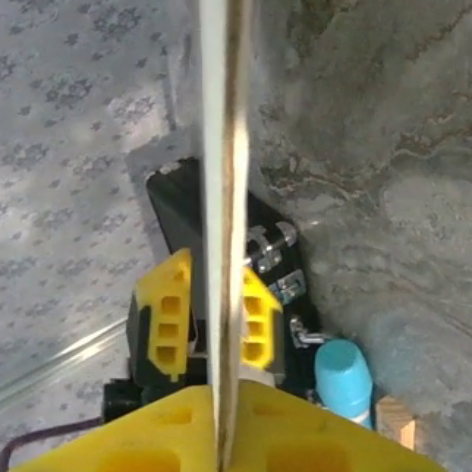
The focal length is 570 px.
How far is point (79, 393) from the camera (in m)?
0.901
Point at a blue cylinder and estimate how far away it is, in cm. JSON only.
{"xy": [342, 371], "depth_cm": 44.6}
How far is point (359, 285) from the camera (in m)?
0.424
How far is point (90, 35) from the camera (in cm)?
54.5
